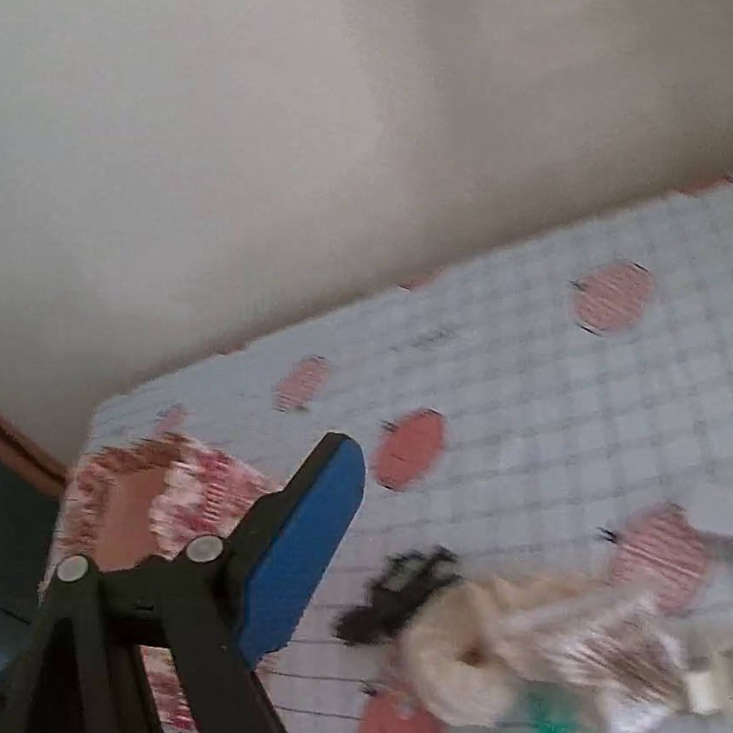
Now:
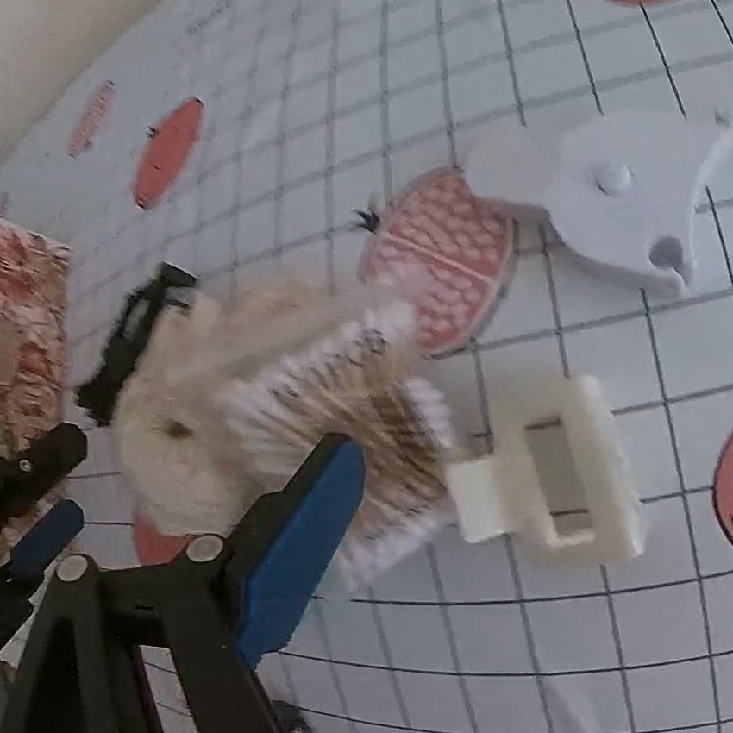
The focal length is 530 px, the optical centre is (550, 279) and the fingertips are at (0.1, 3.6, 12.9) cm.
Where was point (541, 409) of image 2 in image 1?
[732, 644]
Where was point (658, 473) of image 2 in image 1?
out of view
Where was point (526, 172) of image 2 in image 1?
[723, 515]
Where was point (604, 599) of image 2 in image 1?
out of view
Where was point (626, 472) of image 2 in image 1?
out of view
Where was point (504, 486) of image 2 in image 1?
[714, 685]
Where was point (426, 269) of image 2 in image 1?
[655, 569]
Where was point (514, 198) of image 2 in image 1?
[717, 532]
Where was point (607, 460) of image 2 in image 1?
out of view
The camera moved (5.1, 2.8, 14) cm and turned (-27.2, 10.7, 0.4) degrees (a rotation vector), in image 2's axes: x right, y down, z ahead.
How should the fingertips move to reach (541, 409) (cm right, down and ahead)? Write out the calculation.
Same point in image 1: (732, 644)
Lens distortion: too large to triangulate
Depth: about 16.6 cm
Right of the camera = (x - centre x) * depth / focal length = (541 - 550) * 16.6 / 530 = -0.3 cm
Down from the camera = (y - centre y) * depth / focal length = (409 - 279) * 16.6 / 530 = 4.1 cm
Offset = (right, down, depth) - fingertips = (-0.3, 4.1, 16.6) - (0.1, 3.6, 12.9) = (-0.4, 0.5, 3.7) cm
Is that point where the fingertips would close? no
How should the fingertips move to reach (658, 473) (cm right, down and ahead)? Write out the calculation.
Same point in image 1: out of view, so can't triangulate
Depth: about 16.1 cm
Right of the camera: about 3.5 cm
Down from the camera: about 6.3 cm
Offset = (right, down, depth) - fingertips = (3.5, 6.3, 16.1) - (0.1, 3.6, 12.9) = (3.4, 2.7, 3.2) cm
Is that point where the fingertips would close? no
